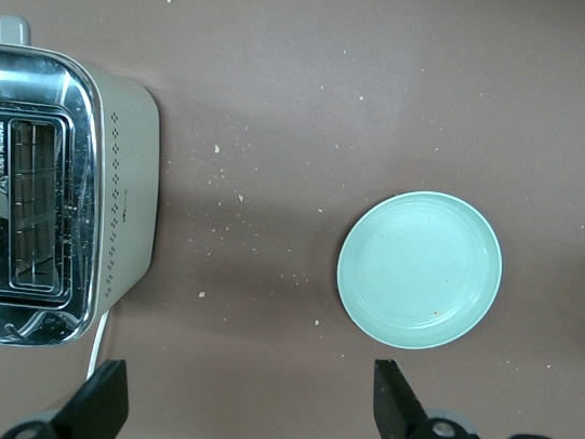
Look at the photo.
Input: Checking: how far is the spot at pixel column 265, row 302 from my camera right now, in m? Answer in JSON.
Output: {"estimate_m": 0.541}
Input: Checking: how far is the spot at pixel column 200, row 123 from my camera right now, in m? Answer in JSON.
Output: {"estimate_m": 0.495}
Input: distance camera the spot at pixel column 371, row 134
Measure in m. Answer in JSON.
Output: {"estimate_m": 0.502}
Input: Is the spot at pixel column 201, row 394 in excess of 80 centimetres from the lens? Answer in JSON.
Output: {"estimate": false}
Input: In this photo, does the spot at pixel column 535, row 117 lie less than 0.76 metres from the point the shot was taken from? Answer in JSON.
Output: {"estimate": true}
